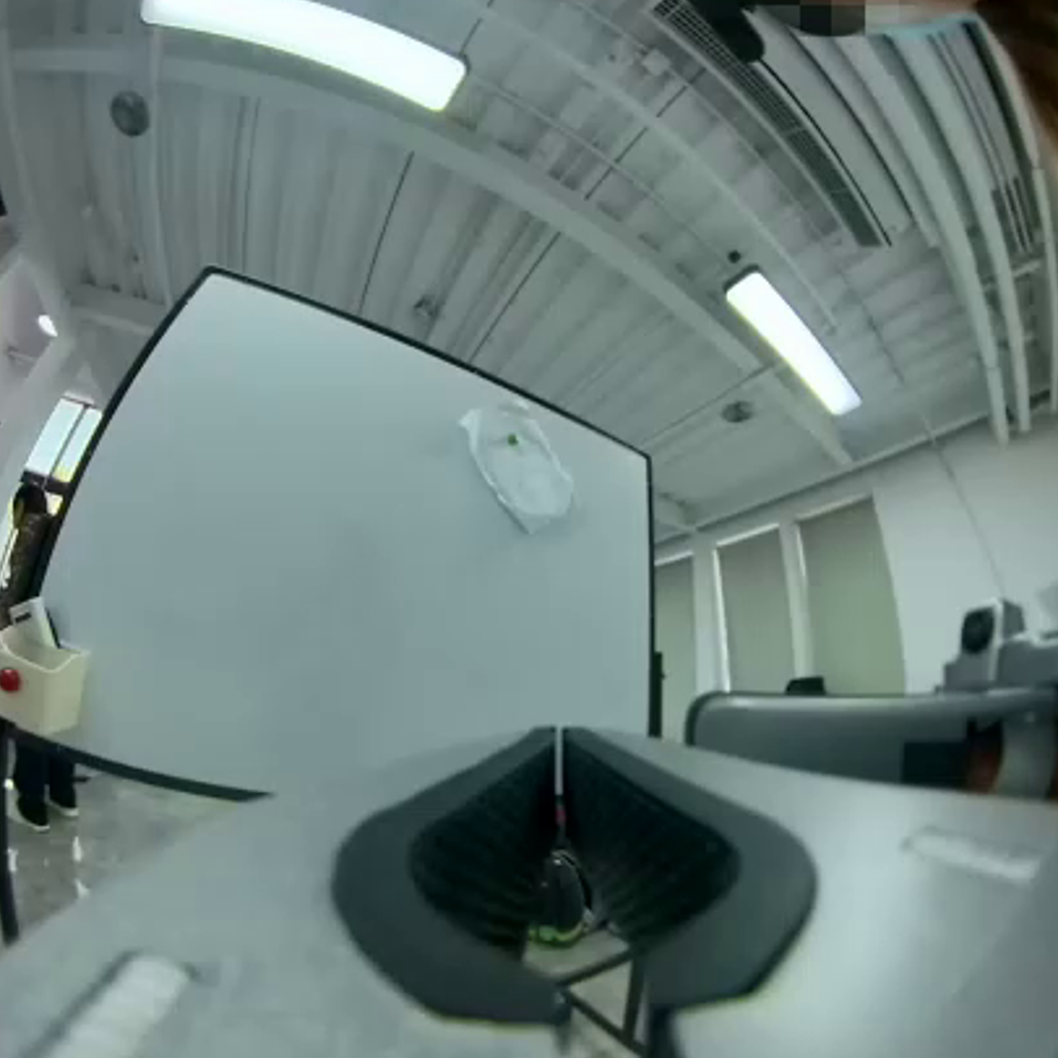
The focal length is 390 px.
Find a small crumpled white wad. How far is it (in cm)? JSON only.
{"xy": [522, 467], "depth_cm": 79.3}
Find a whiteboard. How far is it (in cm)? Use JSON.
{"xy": [345, 611], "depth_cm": 54.9}
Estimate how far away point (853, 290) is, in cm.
135.8
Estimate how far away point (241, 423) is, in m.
0.520
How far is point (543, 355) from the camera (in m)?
2.047
